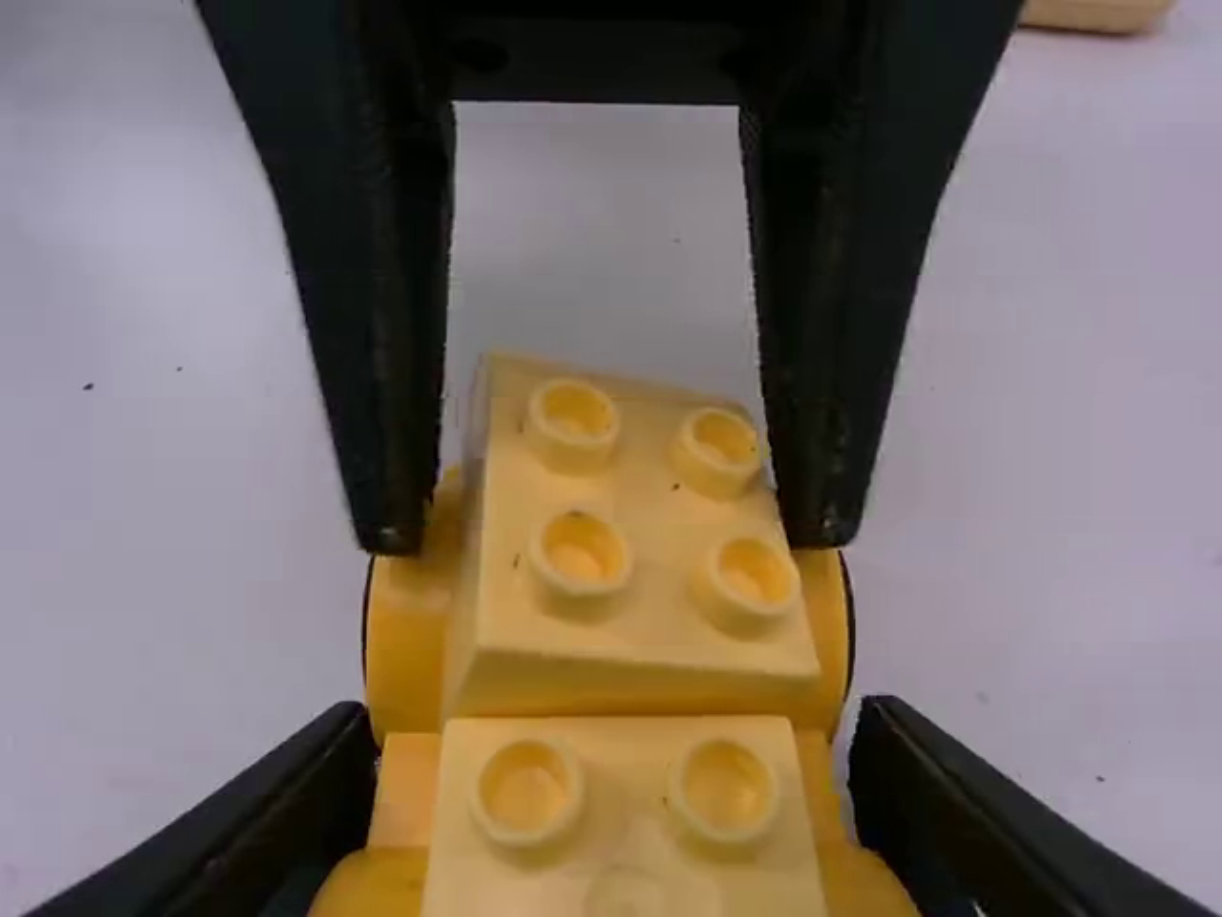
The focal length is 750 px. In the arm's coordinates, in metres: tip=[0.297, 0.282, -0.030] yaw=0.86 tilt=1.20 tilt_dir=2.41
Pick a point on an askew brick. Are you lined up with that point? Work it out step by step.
Askew brick: at (631, 545)
Where the gripper would land if lowered vertically: (618, 742)
Offset right in the picture ≈ -0.001 m
Offset up in the picture ≈ 0.003 m
Picture right, in the arm's axes = (cos(yaw), sin(yaw)) = (cos(0.86), sin(0.86)) = (0.652, 0.758)
Picture up, in the arm's axes = (-sin(yaw), cos(yaw)) = (-0.758, 0.652)
Move = offset right × picture right + offset up × picture up = -0.001 × (0.652, 0.758) + 0.003 × (-0.758, 0.652) = (-0.003, 0.001) m
New position = tip + move = (0.297, 0.282) + (-0.003, 0.001) = (0.294, 0.283) m
Length of the move = √((-0.003)² + 0.001²) = 0.003 m
Lined up (within 0.02 m)? 0.003 < 0.02, so yes
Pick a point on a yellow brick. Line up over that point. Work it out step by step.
Yellow brick: at (621, 820)
Where the gripper would land if lowered vertically: (618, 742)
Offset right in the picture ≈ -0.001 m
Offset up in the picture ≈ -0.018 m
Picture right, in the arm's axes = (cos(yaw), sin(yaw)) = (cos(0.86), sin(0.86)) = (0.652, 0.758)
Picture up, in the arm's axes = (-sin(yaw), cos(yaw)) = (-0.758, 0.652)
Move = offset right × picture right + offset up × picture up = -0.001 × (0.652, 0.758) + (-0.018) × (-0.758, 0.652) = (0.013, -0.012) m
New position = tip + move = (0.297, 0.282) + (0.013, -0.012) = (0.310, 0.270) m
Length of the move = √(0.013² + (-0.012)²) = 0.018 m
Lined up before moving (within 0.02 m)? 0.018 < 0.02, so yes
